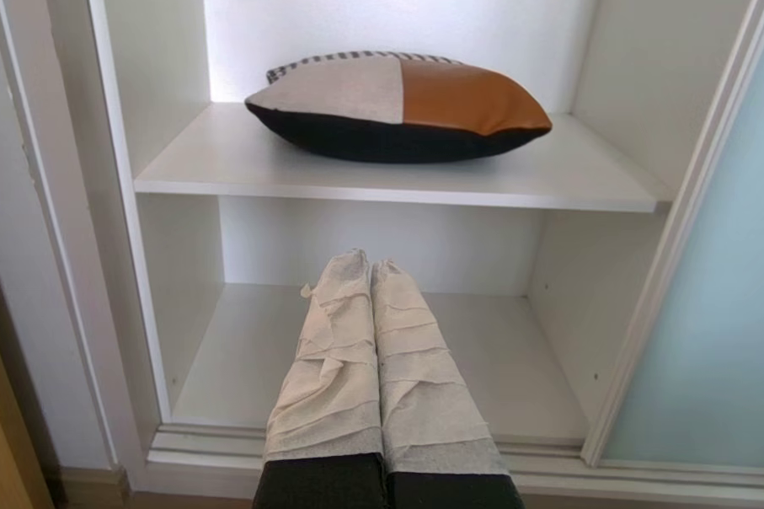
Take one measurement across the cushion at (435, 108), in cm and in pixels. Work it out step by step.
Physical span ≈ 38.2 cm
Edge pixels: (245, 102), (545, 113)
Span in the image = √((545 - 245)² + (113 - 102)²) = 300 px
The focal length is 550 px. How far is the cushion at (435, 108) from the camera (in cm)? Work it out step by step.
Distance from the camera = focal length × physical span / span in the image = 550 × 38.2 / 300 = 70.0 cm
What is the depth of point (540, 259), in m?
1.133
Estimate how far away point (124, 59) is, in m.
0.645
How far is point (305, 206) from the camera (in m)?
1.162
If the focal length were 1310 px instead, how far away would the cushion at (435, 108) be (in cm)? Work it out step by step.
Distance from the camera = focal length × physical span / span in the image = 1310 × 38.2 / 300 = 166.8 cm
